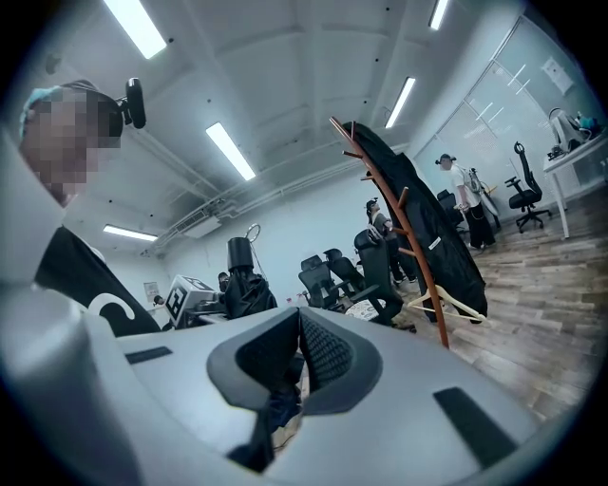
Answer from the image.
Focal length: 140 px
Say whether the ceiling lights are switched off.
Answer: No, they are on
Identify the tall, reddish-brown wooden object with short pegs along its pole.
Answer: A coat rack
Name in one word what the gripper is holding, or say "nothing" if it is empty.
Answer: Nothing
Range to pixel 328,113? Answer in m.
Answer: around 2.63 m
